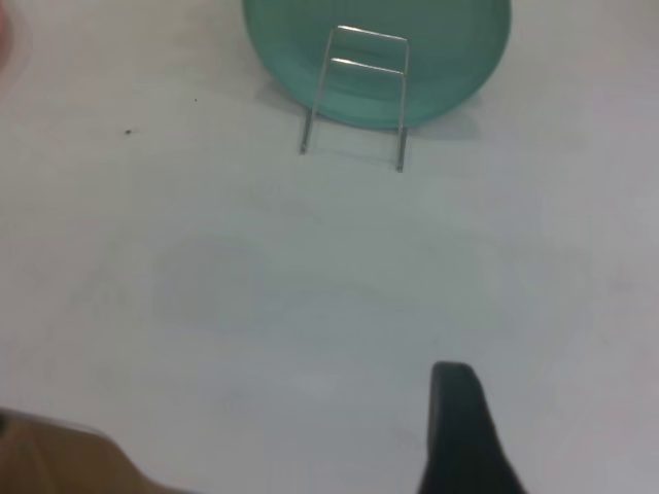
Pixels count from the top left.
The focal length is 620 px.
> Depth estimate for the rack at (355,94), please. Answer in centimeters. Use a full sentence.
In camera coordinates, the rack at (355,94) has a depth of 55 centimeters.
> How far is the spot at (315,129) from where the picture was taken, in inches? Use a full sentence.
The estimated depth of the spot at (315,129) from the camera is 22 inches.
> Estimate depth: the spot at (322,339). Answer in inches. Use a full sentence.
The spot at (322,339) lies at roughly 18 inches from the camera.
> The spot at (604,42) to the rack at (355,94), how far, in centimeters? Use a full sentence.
The straight-line distance between the spot at (604,42) and the rack at (355,94) is 28 centimeters.
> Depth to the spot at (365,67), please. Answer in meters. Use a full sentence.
The distance from the camera to the spot at (365,67) is 0.53 meters.
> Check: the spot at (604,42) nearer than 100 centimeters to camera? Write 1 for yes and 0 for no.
1
